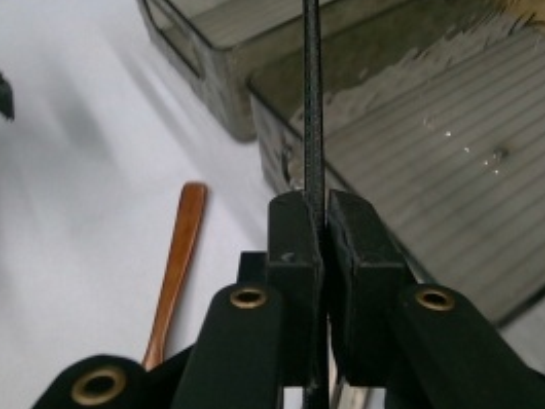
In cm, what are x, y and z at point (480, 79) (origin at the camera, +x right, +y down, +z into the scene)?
(14.5, -8.7, 30.9)

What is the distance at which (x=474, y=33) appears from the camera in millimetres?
304

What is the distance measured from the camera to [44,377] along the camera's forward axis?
0.222m

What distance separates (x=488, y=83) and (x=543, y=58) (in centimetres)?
5.0

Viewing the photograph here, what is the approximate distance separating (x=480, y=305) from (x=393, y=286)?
0.578 feet

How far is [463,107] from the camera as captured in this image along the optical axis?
295mm

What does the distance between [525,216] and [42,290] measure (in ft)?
0.890

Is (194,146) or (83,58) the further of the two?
(83,58)

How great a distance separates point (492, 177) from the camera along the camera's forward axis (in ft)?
0.860

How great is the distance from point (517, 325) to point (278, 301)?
194mm

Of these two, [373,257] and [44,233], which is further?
[44,233]

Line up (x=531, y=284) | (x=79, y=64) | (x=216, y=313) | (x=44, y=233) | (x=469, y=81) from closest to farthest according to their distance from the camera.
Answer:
1. (x=216, y=313)
2. (x=531, y=284)
3. (x=44, y=233)
4. (x=469, y=81)
5. (x=79, y=64)

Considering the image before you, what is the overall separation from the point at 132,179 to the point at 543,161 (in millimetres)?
253

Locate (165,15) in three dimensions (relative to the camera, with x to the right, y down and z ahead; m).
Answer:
(-0.066, -0.117, 0.273)

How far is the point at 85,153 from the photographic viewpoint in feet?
0.994

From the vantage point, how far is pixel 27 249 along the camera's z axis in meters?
0.265

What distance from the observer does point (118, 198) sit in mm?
279

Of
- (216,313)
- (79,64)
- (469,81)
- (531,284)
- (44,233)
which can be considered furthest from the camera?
(79,64)

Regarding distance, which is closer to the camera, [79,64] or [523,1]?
[523,1]

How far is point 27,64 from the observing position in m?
0.362

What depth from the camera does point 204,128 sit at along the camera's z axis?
1.003 feet

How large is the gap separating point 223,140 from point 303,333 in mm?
234

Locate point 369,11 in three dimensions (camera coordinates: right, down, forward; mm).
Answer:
(57, -115, 263)
